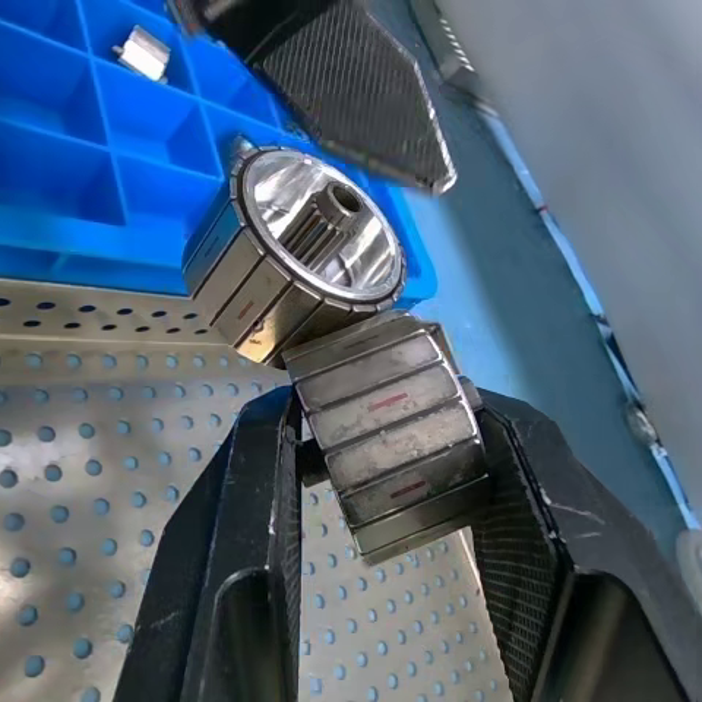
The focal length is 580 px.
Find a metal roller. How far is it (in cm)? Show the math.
Position in the image: (297, 227)
Opposite edges: (209, 222), (386, 309)
Size in pixels = sqrt((386 - 209)^2 + (309 - 222)^2) = 197 px
Physical size: about 3.2 cm
Distance = focal length * physical size / size in pixels = 580 * 3.2 / 197 = 9.4 cm
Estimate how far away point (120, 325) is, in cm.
22.9
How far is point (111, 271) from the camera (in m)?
0.20
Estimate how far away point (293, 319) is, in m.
0.09
